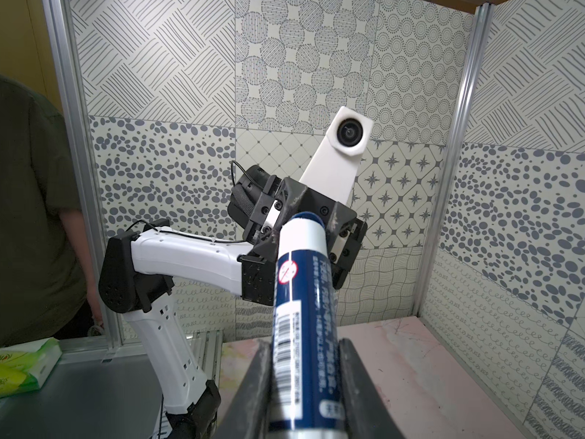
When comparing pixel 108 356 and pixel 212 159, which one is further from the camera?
pixel 108 356

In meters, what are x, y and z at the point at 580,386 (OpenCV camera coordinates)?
(0.596, 0.322, 0.491)

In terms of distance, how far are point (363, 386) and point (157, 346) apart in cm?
43.4

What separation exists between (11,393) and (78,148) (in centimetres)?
54.4

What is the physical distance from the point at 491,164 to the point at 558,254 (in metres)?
0.26

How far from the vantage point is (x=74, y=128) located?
1.779 ft

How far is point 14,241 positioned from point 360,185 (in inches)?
36.19

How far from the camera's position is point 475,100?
2.287ft

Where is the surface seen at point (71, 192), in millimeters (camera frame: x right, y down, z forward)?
(-584, -66, 670)

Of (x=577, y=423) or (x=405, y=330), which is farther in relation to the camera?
(x=405, y=330)

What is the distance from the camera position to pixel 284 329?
8.6 cm

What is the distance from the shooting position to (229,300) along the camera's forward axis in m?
0.78

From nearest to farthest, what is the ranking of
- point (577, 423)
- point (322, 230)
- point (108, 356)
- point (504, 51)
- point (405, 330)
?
point (322, 230) → point (577, 423) → point (504, 51) → point (108, 356) → point (405, 330)

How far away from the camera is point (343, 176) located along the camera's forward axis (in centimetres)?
22.5

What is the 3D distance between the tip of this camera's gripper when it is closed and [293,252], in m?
0.04

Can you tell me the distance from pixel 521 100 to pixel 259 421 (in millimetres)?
844

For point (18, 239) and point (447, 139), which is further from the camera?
point (447, 139)

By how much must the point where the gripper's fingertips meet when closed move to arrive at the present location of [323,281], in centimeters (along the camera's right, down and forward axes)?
(0.8, -2.6, 0.2)

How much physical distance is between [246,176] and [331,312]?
0.23m

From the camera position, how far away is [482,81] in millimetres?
676

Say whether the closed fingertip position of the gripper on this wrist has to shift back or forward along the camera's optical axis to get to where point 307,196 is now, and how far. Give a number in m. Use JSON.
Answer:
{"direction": "forward", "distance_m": 0.114}

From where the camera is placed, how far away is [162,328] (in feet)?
1.33

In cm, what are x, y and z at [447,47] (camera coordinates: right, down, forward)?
(44.0, -45.3, 66.9)

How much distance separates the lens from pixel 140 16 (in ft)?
1.70

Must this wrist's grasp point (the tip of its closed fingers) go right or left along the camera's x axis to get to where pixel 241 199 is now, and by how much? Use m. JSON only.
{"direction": "left", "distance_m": 0.064}

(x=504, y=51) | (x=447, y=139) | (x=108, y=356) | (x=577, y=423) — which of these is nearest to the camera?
(x=577, y=423)

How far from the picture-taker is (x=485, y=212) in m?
0.68
